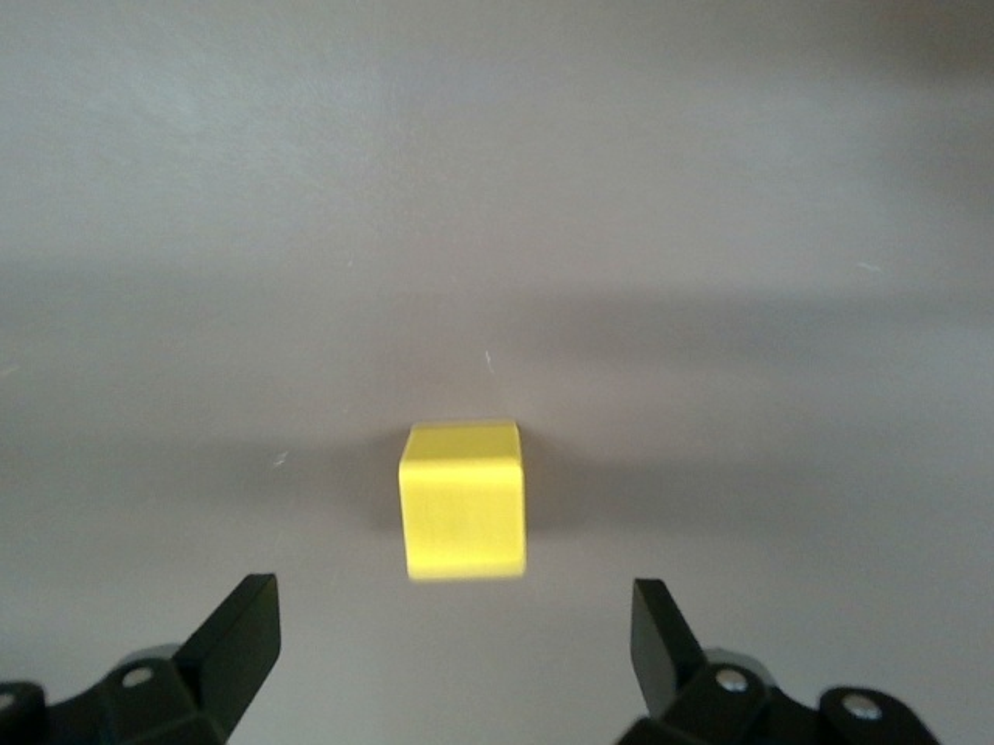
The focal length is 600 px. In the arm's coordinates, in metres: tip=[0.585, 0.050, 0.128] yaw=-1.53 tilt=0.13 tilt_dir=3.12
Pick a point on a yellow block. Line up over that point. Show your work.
Yellow block: pixel (460, 466)
Spot straight below the gripper: (473, 473)
Gap right in the picture ≈ -0.005 m
Gap up in the picture ≈ 0.003 m
Picture right, in the arm's axes = (cos(yaw), sin(yaw)) = (cos(-1.53), sin(-1.53)) = (0.041, -0.999)
Picture up, in the arm's axes = (-sin(yaw), cos(yaw)) = (0.999, 0.041)
Move = gap right × picture right + gap up × picture up = -0.005 × (0.041, -0.999) + 0.003 × (0.999, 0.041) = (0.003, 0.005) m
Goal = tip + move = (0.585, 0.050) + (0.003, 0.005) = (0.588, 0.055) m
Distance to move = √(0.003² + 0.005²) = 0.006 m
Lined up before moving (within 0.02 m)? 0.006 < 0.02, so yes
